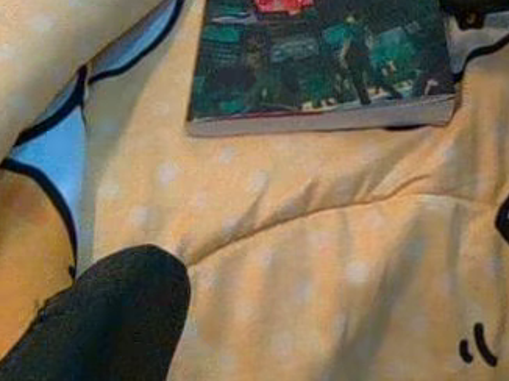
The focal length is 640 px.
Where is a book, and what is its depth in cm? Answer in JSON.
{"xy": [309, 47], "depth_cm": 34.3}
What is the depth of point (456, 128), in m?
0.319
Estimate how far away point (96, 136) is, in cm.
30.9
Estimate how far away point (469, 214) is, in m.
0.316
